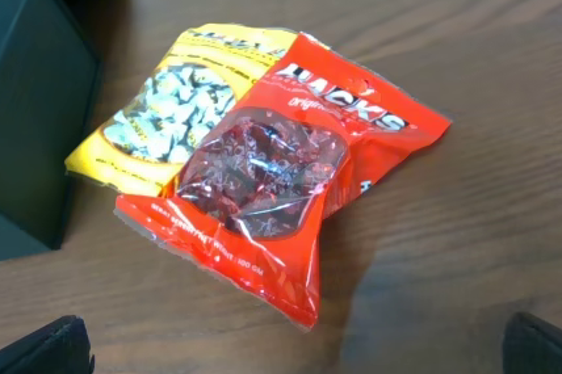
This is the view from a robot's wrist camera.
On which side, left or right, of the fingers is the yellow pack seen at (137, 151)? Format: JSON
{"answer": "left"}

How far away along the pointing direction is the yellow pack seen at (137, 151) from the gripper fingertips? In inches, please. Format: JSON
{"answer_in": 6.6}

